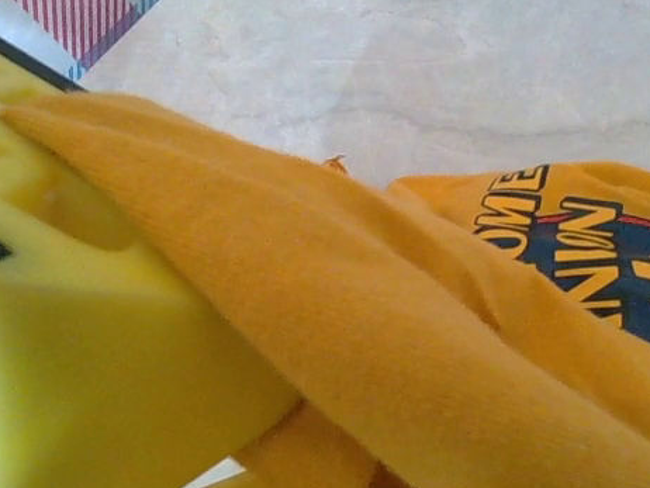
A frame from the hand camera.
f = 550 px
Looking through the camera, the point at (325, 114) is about 0.390 m away.
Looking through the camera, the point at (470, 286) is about 0.093 m away.
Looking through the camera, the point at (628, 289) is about 0.185 m away.
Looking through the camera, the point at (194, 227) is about 0.059 m away.
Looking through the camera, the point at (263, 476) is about 0.073 m away.
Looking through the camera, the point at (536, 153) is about 0.302 m away.
